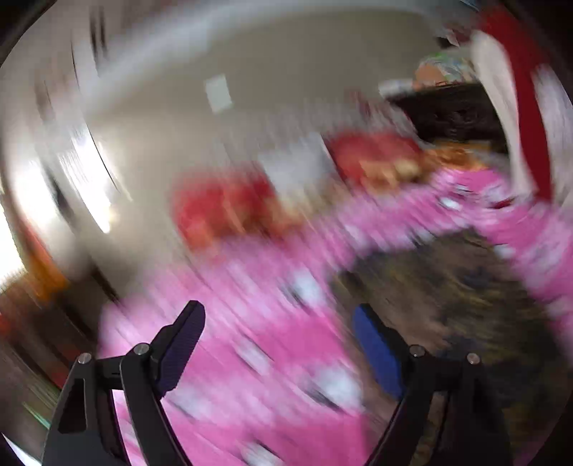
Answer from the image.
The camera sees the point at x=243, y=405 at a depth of 200 mm.
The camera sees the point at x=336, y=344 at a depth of 226 mm.
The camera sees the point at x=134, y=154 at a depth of 1105 mm.
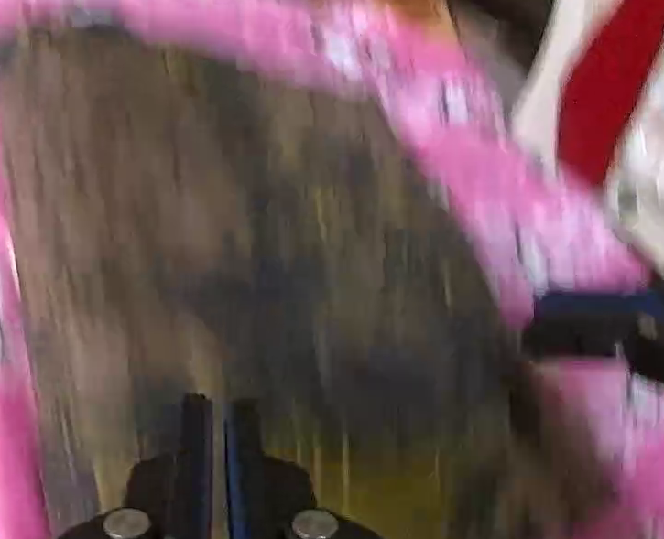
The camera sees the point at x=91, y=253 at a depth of 146 mm.
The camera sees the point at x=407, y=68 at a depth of 591 mm.
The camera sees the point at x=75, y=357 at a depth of 130 mm.
